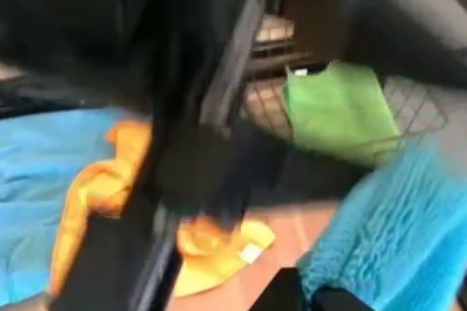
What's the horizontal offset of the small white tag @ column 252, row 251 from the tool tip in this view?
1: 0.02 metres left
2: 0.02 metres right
1

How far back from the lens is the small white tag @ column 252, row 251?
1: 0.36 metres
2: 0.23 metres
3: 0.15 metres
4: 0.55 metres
4

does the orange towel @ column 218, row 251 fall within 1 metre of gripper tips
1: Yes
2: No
1

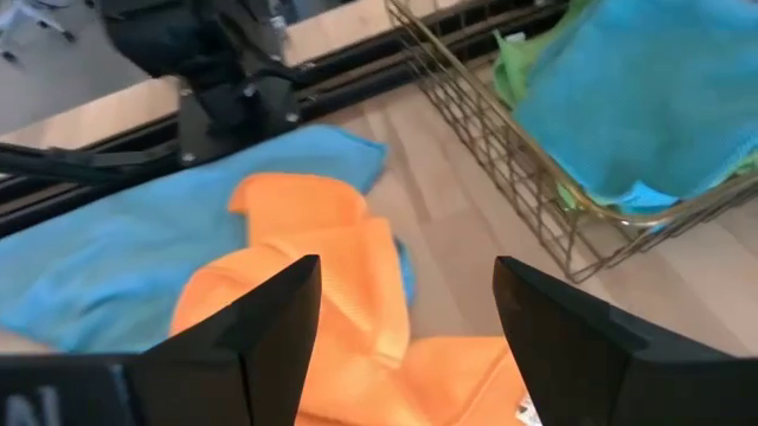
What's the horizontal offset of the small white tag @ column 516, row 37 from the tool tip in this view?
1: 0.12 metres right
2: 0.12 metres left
1

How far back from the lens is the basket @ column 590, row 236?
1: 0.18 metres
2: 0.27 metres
2

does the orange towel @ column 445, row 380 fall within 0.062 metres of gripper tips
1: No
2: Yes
1

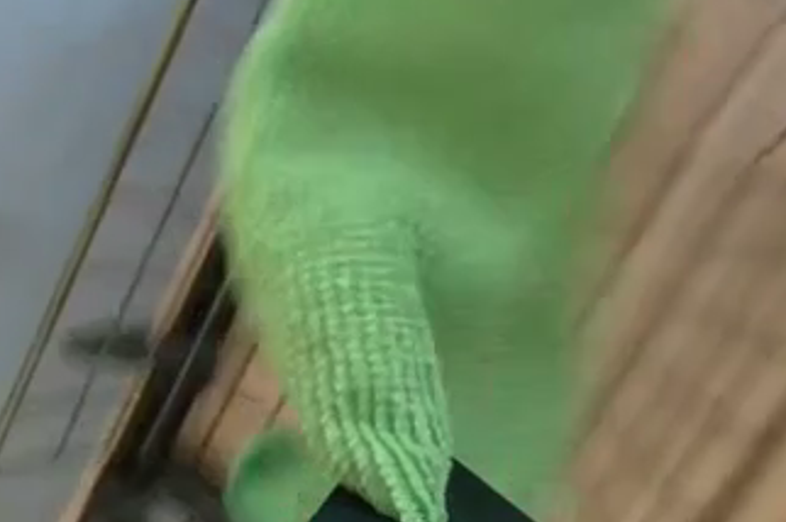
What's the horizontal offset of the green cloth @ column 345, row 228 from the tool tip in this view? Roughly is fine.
0.01 metres left.

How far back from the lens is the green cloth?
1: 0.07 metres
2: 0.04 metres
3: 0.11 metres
3

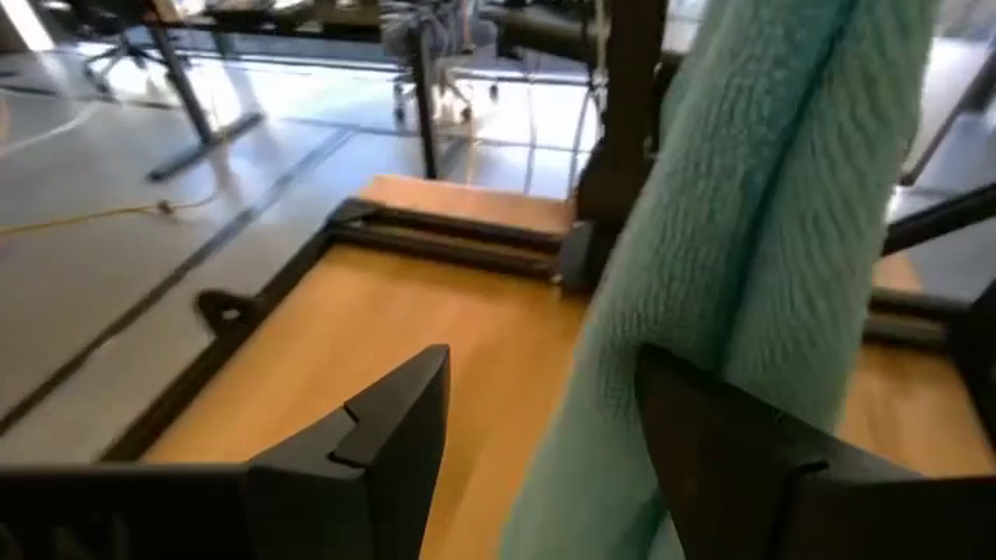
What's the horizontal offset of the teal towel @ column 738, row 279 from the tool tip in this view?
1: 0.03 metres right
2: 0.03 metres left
1

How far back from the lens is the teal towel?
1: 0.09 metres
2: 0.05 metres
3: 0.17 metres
1

